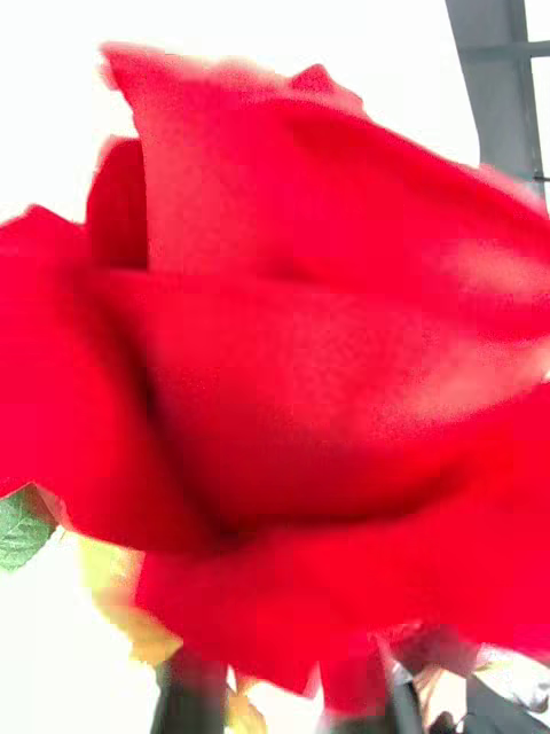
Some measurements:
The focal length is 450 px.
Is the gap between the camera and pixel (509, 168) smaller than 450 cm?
Yes.
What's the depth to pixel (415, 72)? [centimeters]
27 cm.
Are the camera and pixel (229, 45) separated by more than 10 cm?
Yes.
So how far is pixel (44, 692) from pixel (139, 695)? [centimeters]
8 cm.
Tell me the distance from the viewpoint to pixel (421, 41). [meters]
0.27 m.
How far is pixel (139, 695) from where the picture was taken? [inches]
11 in.
